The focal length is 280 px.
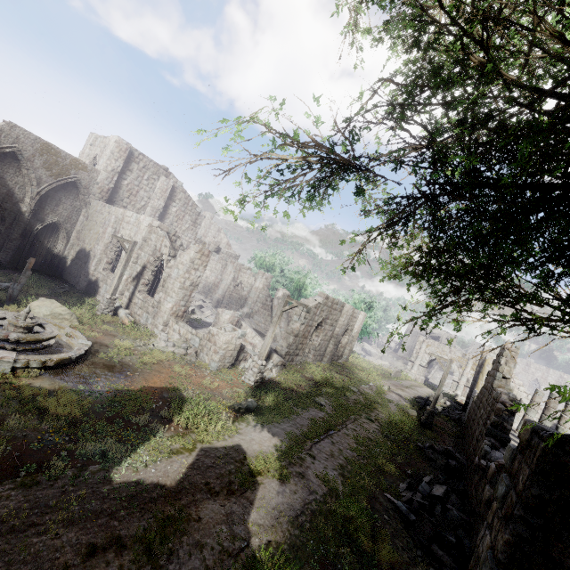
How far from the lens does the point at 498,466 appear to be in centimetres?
696

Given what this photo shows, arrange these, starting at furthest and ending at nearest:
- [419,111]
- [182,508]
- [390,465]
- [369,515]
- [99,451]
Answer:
1. [390,465]
2. [369,515]
3. [99,451]
4. [182,508]
5. [419,111]

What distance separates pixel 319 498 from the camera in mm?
7738

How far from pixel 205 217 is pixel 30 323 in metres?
39.0

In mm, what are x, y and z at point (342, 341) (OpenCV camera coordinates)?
(5956, 5863, 29547)

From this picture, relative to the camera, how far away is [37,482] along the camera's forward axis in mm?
5312

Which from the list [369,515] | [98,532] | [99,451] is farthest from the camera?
[369,515]

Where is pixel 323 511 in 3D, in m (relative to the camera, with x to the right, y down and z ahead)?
(0.99, 5.78, 7.27)

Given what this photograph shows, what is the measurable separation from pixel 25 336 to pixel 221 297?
25014 mm

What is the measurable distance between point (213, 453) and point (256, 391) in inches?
226

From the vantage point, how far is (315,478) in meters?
8.54

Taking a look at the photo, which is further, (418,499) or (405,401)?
(405,401)

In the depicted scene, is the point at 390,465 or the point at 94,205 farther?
the point at 94,205

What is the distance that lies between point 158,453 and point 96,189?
1007 inches

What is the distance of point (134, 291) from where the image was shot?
19078 mm

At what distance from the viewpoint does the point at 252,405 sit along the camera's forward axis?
1135 centimetres

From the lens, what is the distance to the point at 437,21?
6.64 feet

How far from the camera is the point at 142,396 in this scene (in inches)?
364

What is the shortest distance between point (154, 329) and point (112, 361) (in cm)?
590

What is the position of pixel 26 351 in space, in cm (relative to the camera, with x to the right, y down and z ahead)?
(-808, 207, 890)

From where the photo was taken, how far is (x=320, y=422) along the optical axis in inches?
492

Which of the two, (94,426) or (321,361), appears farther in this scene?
(321,361)

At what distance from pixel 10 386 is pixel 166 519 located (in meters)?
5.50
